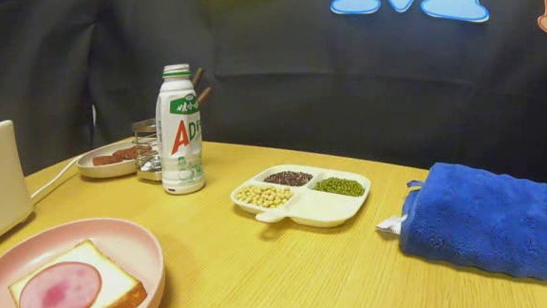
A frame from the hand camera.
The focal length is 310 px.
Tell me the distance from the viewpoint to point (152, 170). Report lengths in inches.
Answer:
19.6 inches
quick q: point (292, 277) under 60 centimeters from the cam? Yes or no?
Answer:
yes
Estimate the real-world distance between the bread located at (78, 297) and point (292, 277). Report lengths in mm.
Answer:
187 millimeters
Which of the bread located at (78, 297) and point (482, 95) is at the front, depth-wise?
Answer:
the bread located at (78, 297)
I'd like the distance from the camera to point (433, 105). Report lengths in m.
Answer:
0.625 meters
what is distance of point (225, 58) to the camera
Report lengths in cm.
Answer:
79.3 centimeters
